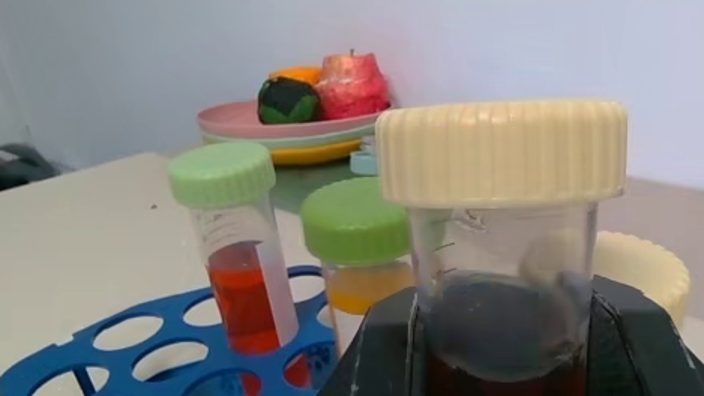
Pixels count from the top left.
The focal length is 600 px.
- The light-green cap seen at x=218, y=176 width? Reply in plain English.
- Width-wise, the light-green cap seen at x=218, y=176 comes in at 3 cm.
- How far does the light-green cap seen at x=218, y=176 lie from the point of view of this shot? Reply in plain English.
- The light-green cap seen at x=218, y=176 is at a depth of 18 cm.
